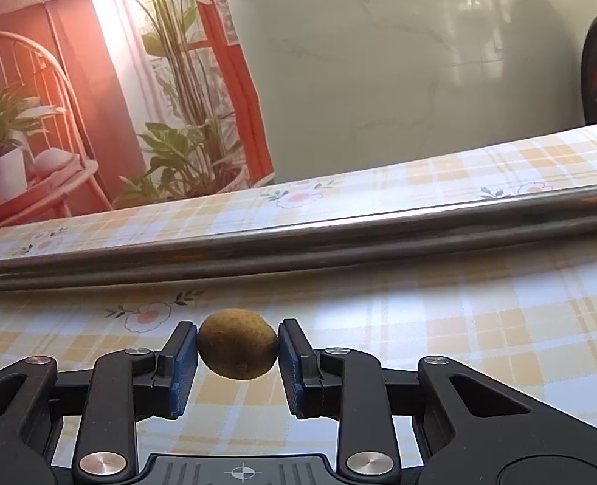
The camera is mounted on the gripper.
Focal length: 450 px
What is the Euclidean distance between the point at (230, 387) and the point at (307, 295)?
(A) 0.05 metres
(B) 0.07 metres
(B) 0.07 metres
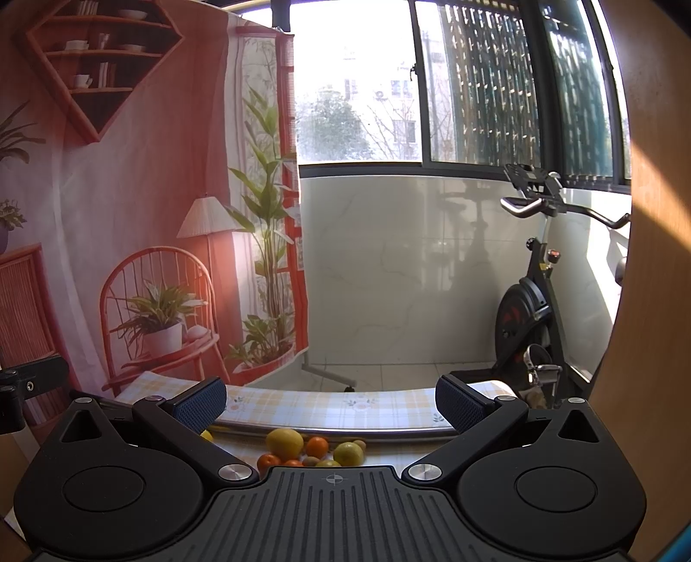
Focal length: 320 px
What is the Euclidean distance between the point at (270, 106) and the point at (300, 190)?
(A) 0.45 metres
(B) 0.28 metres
(A) 0.45 metres
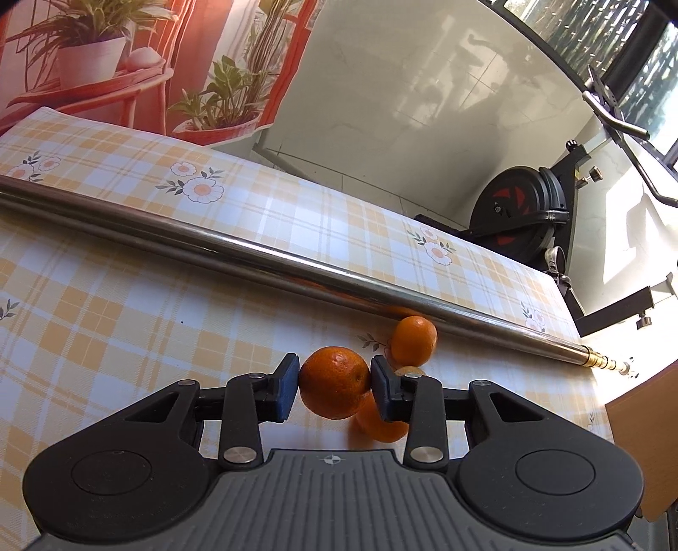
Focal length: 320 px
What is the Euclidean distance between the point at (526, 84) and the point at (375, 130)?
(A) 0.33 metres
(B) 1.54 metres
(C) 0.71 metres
(C) 0.71 metres
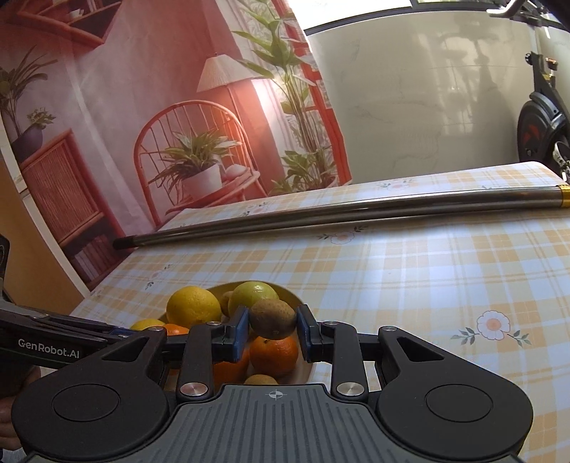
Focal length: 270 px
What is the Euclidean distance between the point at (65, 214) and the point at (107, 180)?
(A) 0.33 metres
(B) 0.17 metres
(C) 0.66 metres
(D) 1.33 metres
(B) 0.17 metres
